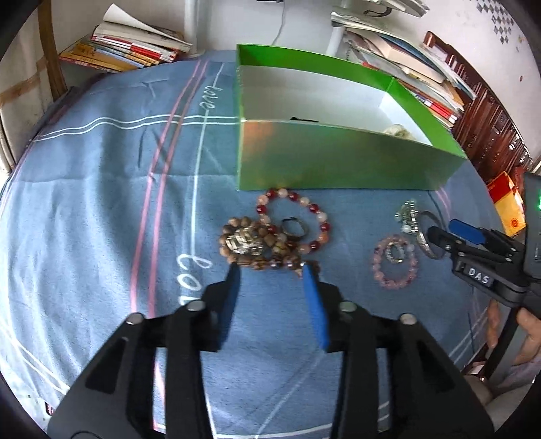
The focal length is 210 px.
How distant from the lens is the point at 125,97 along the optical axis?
0.237 meters

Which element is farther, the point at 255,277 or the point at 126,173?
the point at 126,173

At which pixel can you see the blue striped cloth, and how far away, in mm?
[101,202], 145 mm

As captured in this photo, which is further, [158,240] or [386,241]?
[386,241]

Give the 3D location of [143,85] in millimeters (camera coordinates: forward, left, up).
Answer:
(258, 219, 222)

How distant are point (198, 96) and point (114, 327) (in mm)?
289

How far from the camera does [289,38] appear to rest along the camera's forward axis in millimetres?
401

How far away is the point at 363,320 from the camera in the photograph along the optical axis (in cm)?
6.5

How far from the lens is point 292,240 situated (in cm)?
15.9

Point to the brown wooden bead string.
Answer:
(256, 250)

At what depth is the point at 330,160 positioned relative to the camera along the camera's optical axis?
15.4 centimetres

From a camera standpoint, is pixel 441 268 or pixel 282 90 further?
pixel 282 90

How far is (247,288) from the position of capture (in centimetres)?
13.7

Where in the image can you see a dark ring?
(295,229)

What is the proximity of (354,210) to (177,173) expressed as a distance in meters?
0.169

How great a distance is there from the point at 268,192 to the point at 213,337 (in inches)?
5.11

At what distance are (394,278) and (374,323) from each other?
0.380 feet

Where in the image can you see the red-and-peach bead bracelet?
(314, 209)

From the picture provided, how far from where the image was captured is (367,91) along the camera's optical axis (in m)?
0.290

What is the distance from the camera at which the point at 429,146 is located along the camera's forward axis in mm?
145

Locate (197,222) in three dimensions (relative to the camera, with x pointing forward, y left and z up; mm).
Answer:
(156, 57, -6)
